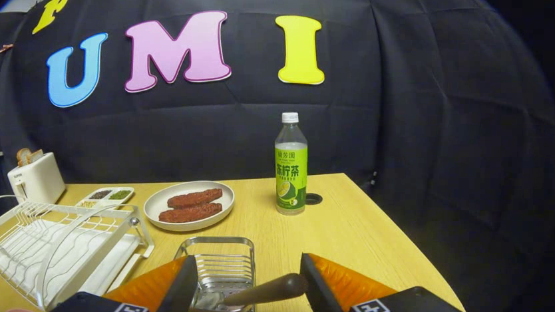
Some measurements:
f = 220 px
Prompt: depth of point (424, 150) relative to the green printed label at (291, 179), how much more
Use a full sentence.
Response: Subtracting the depth of the green printed label at (291, 179) from that of point (424, 150) gives 9.8 inches.

Prompt: For the white cap at (290, 118) and point (319, 94), whose distance to the camera is larger? Use a full sentence.
Response: Of the white cap at (290, 118) and point (319, 94), the one sitting further away is point (319, 94).

Prompt: Length of the straight line joining the white cap at (290, 118) and point (242, 82)? Use a full sentence.
Response: As the crow flies, the white cap at (290, 118) to point (242, 82) is 13.0 inches.

